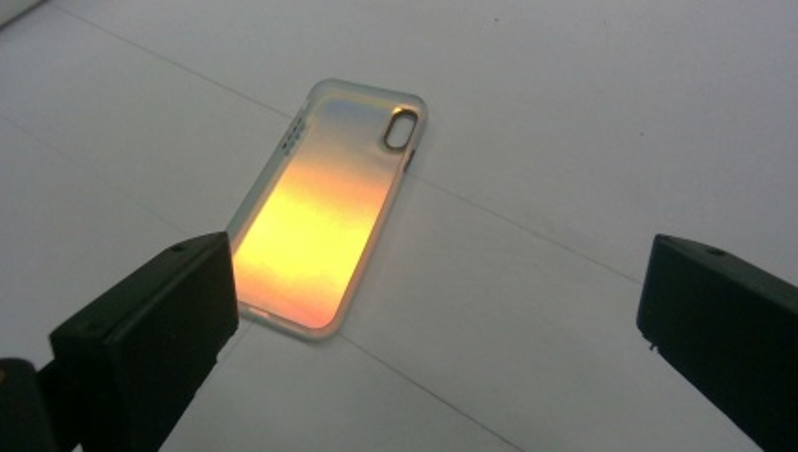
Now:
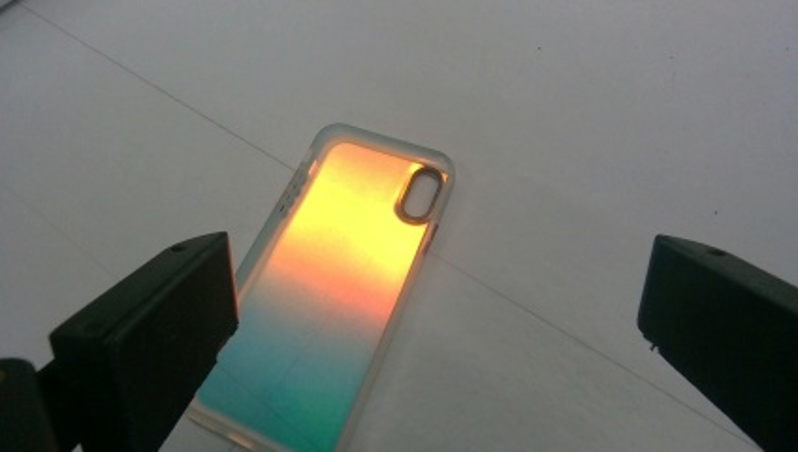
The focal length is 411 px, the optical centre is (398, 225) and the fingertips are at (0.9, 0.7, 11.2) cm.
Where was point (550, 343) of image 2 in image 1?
[510, 235]
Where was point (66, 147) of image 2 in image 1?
[96, 112]
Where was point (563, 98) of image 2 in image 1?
[517, 55]
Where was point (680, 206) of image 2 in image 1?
[614, 131]
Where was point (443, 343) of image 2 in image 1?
[421, 239]
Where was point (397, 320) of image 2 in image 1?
[382, 223]
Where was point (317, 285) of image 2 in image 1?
[314, 203]
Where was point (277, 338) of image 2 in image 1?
[282, 245]
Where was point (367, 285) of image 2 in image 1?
[357, 199]
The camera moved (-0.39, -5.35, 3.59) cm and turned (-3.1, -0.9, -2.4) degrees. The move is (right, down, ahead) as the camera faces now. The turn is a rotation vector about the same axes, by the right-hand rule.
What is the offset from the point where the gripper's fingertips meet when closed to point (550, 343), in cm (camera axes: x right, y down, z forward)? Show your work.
Match in image 1: (510, 235)
Lens distortion: small
With the camera's turn undone = (510, 235) rotated by (3.1, 0.9, 2.4) degrees = (517, 218)
Shift in y = 218 − 343 = -125 px
Pixels from centre = 218 − 225 = -7 px
Depth = (focal length × move down − pixels from centre × move ahead) / shift = (411 × (-5.35) − (-7) × 3.59) / (-125) = (-2198.85 − (-25.13)) / (-125) = -2173.72 / (-125) = 17.4 cm
Right of the camera = (x − centre x) × depth / focal length = (550 − 398) × 17.4 / 411 = 6.4 cm
Down from the camera = (y − centre y) × depth / focal length = (343 − 225) × 17.4 / 411 = 5.0 cm
From the fingertips = (right, down, depth) − fingertips = (6.4, 5.0, 17.4) − (0.9, 0.7, 11.2) = (5.5, 4.3, 6.2) cm
Is that point where the fingertips would close? no
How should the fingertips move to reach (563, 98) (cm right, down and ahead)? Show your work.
Match in image 1: (517, 55)
Lens distortion: small
With the camera's turn undone = (517, 55) rotated by (3.1, 0.9, 2.4) degrees = (535, 33)
Shift in y = 33 − 98 = -65 px
Pixels from centre = 33 − 225 = -192 px
Depth = (focal length × move down − pixels from centre × move ahead) / shift = (411 × (-5.35) − (-192) × 3.59) / (-65) = (-2198.85 − (-689.28)) / (-65) = -1509.57 / (-65) = 23.2 cm
Right of the camera = (x − centre x) × depth / focal length = (563 − 398) × 23.2 / 411 = 9.3 cm
Down from the camera = (y − centre y) × depth / focal length = (98 − 225) × 23.2 / 411 = -7.2 cm
From the fingertips = (right, down, depth) − fingertips = (9.3, -7.2, 23.2) − (0.9, 0.7, 11.2) = (8.4, -7.9, 12.0) cm
Is that point where the fingertips would close? no
